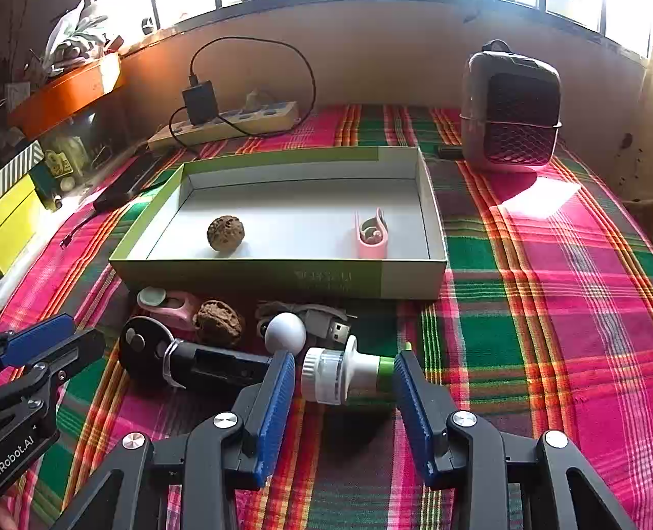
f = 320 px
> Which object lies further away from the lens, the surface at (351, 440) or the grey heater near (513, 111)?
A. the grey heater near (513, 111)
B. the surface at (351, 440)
A
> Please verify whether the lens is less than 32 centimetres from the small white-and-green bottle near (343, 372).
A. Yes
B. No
A
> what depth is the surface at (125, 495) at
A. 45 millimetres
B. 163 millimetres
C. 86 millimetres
A
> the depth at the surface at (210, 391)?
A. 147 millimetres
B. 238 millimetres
A
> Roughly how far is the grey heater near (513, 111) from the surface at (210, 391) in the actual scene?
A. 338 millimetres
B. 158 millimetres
A
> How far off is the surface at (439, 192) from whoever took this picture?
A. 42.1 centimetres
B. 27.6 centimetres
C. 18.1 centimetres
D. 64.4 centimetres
B
